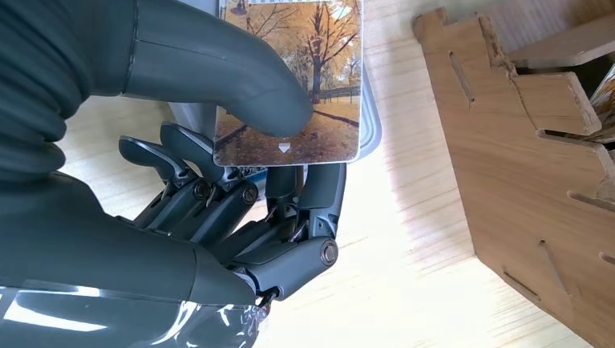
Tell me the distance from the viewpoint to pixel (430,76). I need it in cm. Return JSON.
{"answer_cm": 20.8}
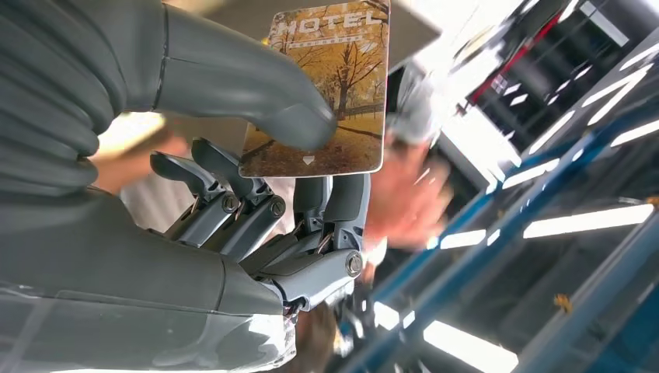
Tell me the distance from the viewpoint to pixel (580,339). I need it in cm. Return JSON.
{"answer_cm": 200.4}
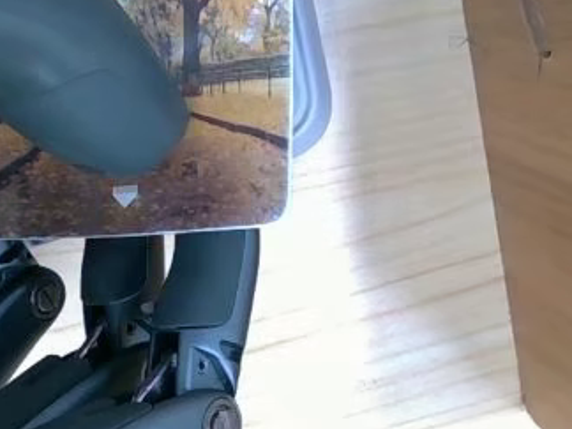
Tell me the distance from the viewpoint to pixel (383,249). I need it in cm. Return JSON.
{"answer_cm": 22.3}
